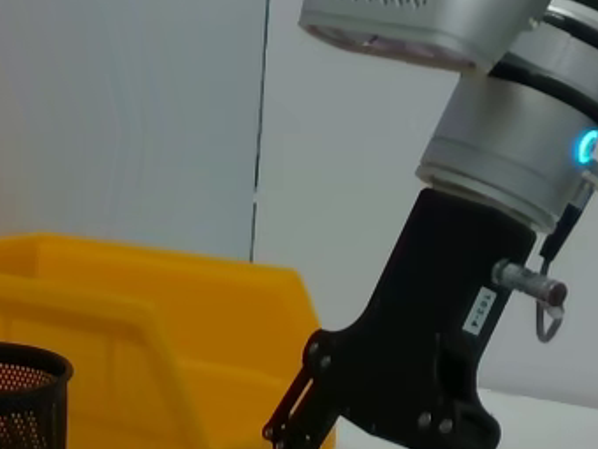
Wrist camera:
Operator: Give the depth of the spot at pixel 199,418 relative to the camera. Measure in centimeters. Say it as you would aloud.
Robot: Forty-six centimetres.
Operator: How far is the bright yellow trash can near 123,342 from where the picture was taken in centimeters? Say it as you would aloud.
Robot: Forty-seven centimetres.
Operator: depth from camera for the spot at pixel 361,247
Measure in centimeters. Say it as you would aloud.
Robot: Eighty-eight centimetres.
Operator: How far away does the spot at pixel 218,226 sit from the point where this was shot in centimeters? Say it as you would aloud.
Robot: Eighty-seven centimetres.
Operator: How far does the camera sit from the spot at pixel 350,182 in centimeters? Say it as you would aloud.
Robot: Eighty-eight centimetres.
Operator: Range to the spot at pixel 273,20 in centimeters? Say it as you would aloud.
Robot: Eighty-nine centimetres.
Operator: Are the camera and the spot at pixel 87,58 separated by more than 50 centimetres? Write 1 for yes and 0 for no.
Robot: 1
